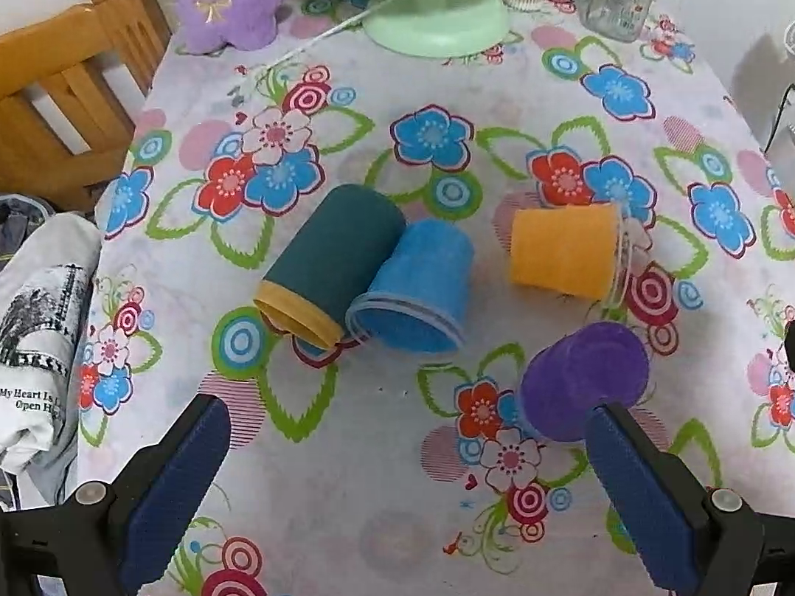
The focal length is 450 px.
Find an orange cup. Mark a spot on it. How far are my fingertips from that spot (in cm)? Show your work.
Where the fingertips would meet: at (403, 388), depth ≈ 13.1 cm
Orange cup: at (563, 253), depth ≈ 28.5 cm
Forward = object depth - fingertip depth = 28.5 - 13.1 = 15.4 cm
Right of the fingertips ≈ 10.5 cm
Down from the fingertips ≈ -4.6 cm
Straight-line distance = √(forward² + right² + down²) = √(15.4² + 10.5² + (-4.6)²) = 19.2 cm
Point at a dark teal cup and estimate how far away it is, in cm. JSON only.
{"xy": [330, 265], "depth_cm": 28.8}
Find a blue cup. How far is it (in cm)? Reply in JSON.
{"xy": [416, 296], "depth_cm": 25.7}
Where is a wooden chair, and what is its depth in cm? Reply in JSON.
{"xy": [31, 111], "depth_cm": 54.5}
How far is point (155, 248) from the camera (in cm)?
36.2
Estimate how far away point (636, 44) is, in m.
0.471
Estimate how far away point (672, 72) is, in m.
0.448
